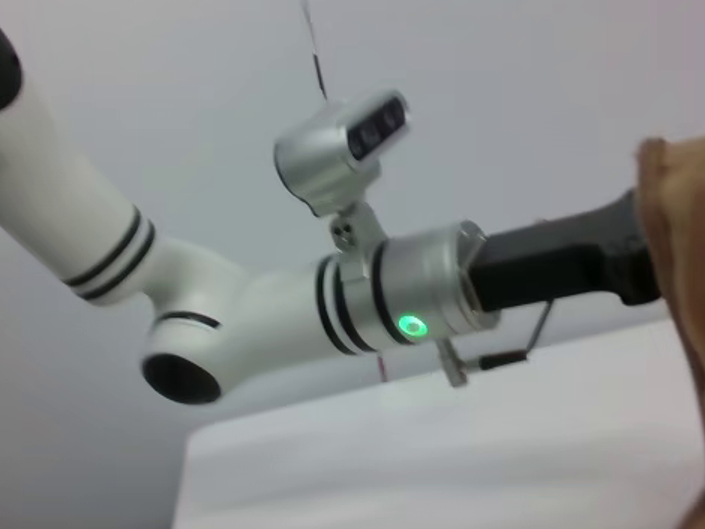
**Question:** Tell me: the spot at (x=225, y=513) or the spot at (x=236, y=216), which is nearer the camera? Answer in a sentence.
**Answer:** It's the spot at (x=225, y=513).

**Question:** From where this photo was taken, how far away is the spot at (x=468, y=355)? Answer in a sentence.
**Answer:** Its depth is about 34.4 inches.

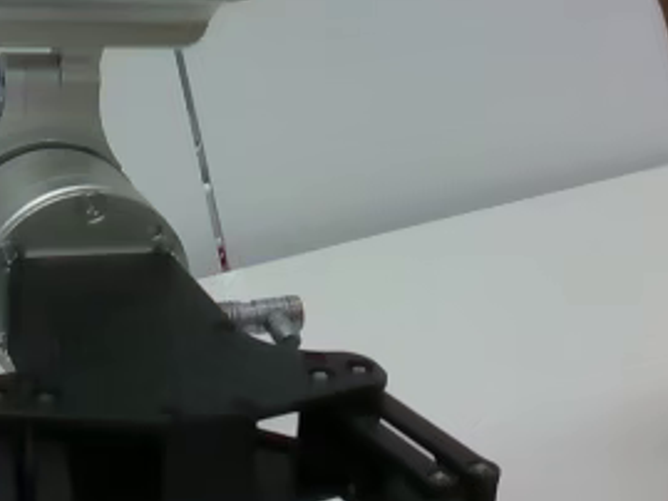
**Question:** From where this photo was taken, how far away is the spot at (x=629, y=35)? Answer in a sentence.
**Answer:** Its depth is about 34.8 inches.

